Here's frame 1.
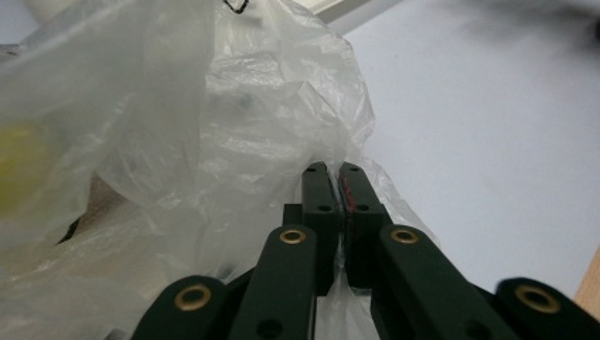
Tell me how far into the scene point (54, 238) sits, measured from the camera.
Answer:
approx. 12.2 cm
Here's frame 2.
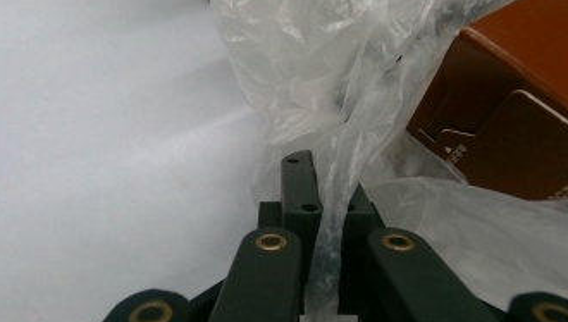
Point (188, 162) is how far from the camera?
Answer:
approx. 11.9 cm
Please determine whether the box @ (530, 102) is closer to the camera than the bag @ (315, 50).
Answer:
yes
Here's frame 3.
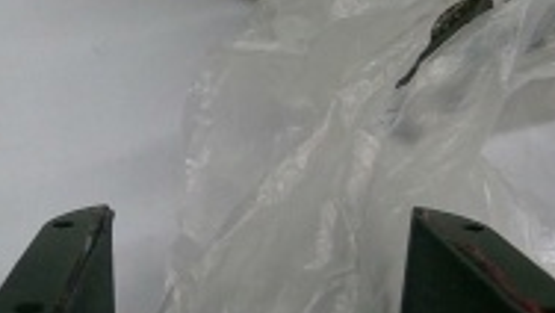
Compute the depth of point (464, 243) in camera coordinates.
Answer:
approx. 8.5 cm
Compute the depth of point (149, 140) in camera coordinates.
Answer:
approx. 14.3 cm
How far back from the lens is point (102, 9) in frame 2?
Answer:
approx. 15.6 cm
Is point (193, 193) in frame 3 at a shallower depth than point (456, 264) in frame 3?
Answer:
no
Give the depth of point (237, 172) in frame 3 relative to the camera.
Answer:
approx. 12.1 cm
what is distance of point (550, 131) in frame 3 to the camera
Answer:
approx. 16.1 cm
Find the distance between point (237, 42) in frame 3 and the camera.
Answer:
approx. 16.3 cm
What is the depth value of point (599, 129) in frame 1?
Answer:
approx. 20.3 cm
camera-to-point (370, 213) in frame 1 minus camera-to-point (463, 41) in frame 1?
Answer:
approx. -16.1 cm
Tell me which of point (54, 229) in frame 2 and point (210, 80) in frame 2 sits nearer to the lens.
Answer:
point (54, 229) in frame 2
